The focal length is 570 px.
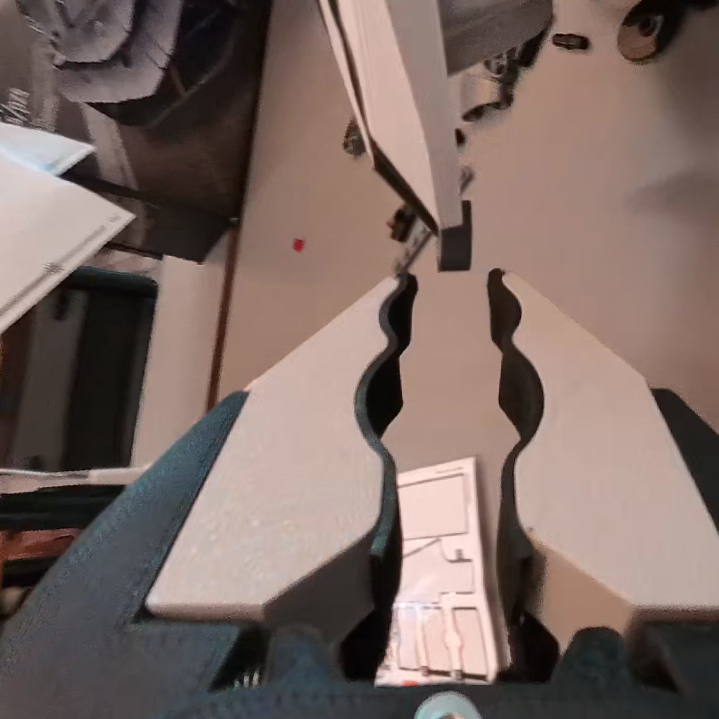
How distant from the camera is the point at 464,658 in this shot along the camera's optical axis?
0.219m

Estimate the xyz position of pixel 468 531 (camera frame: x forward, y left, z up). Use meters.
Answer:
(0.224, -0.045, -0.068)

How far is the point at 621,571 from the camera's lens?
6.3 cm

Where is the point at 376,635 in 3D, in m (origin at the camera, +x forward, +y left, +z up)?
(0.252, -0.010, -0.118)

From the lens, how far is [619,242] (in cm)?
18.7

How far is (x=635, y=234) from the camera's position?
18.2 centimetres

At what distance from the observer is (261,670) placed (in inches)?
2.65

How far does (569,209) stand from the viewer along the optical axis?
0.206m

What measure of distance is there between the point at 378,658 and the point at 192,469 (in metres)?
0.204

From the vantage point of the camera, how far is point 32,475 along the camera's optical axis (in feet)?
0.941

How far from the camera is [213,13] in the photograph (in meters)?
0.451

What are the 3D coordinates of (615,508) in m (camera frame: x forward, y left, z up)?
(0.070, -0.034, -0.019)

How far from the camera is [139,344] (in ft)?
4.319
